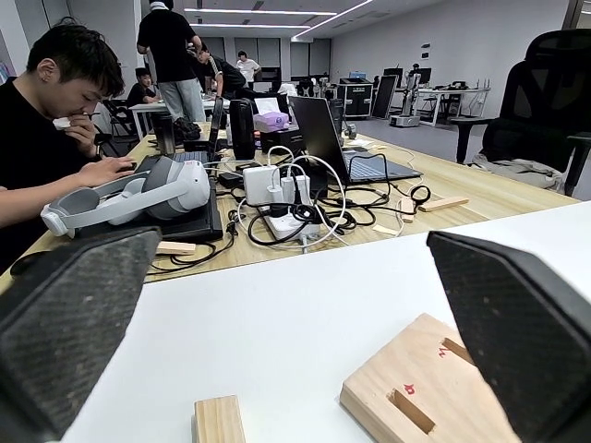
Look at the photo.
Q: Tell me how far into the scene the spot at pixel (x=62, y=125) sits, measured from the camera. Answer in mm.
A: 779 millimetres.
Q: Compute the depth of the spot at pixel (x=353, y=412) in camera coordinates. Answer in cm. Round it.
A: 24 centimetres.
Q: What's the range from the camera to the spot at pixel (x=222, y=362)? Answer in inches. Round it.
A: 12 inches.
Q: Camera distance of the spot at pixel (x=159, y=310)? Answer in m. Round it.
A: 0.36 metres.
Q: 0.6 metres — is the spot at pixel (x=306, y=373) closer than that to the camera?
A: Yep.
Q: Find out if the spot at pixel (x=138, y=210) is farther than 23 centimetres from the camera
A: Yep.
